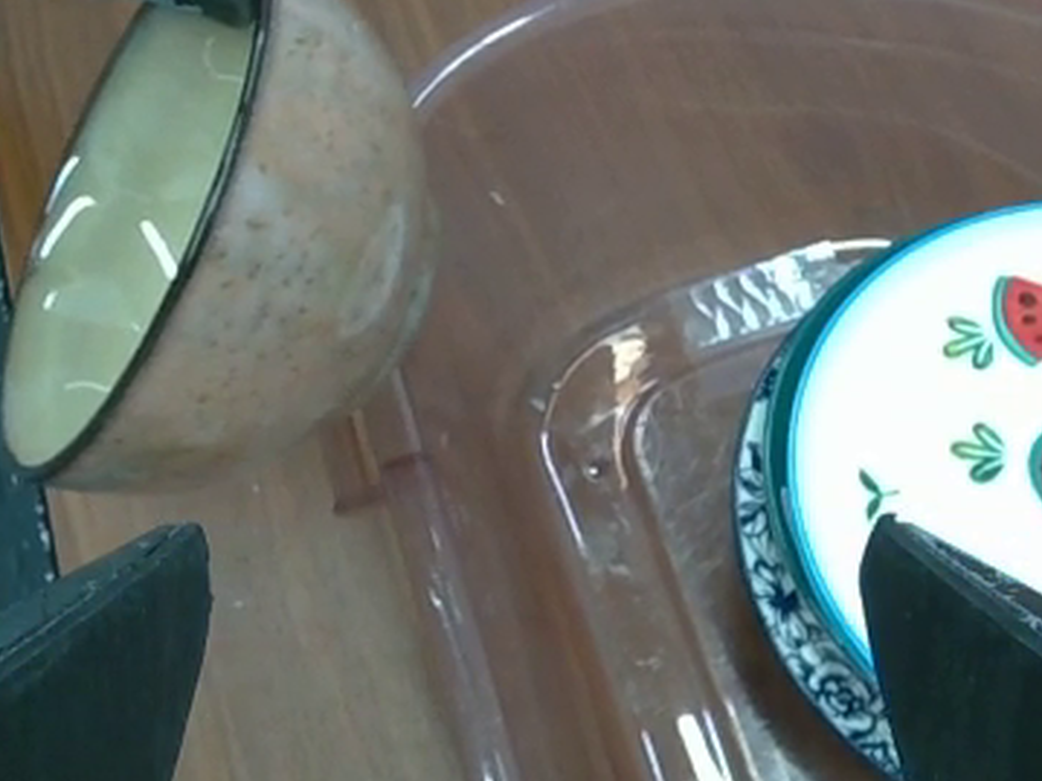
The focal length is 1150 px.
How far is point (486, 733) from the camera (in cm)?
27.3
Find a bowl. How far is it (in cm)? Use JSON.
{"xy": [233, 254], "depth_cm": 20.1}
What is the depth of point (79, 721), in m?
0.108
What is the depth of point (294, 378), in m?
0.222
